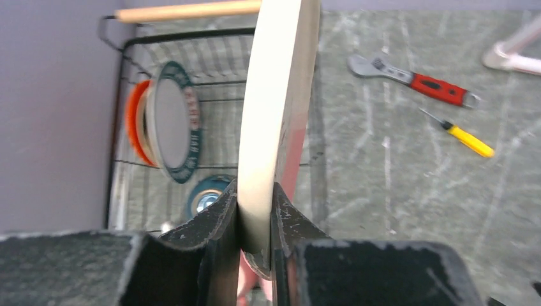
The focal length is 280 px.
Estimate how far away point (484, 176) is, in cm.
49.6
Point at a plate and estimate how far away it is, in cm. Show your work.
Pixel: (173, 115)
Edge pixels: (170, 60), (176, 181)
Span in pixels = √((176 - 170)² + (181 - 60)²) = 121 px
Real span ≈ 19.4 cm
Distance = focal length × real span / span in pixels = 280 × 19.4 / 121 = 44.9 cm
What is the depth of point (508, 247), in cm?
47.3
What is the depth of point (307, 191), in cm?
52.0
